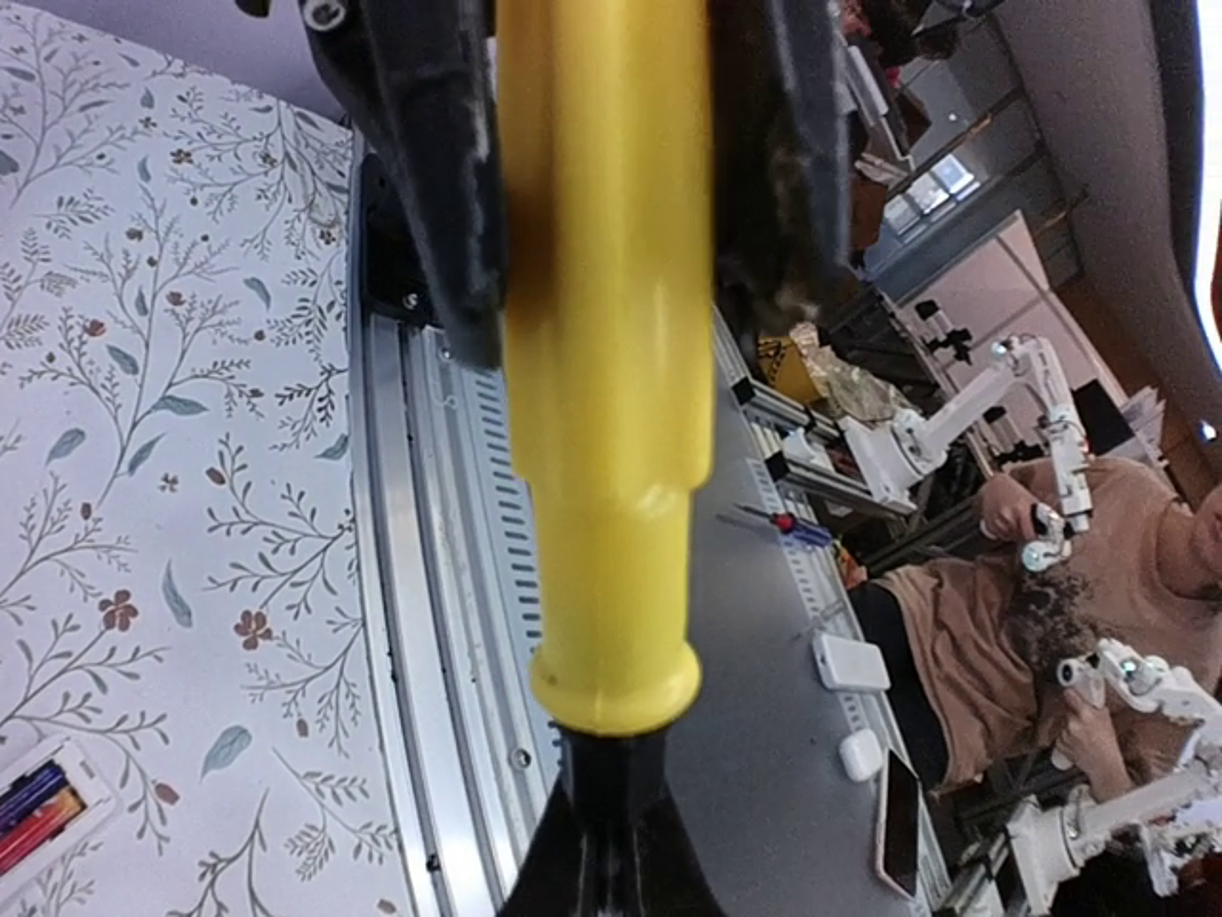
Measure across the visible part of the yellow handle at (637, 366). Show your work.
Actual span ≈ 1.7 cm
Edges: (506, 368), (710, 365)
Span in pixels = sqrt((710 - 506)^2 + (368 - 365)^2) = 204 px
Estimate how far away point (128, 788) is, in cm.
18.0
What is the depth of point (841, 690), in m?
0.574
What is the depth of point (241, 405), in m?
0.314
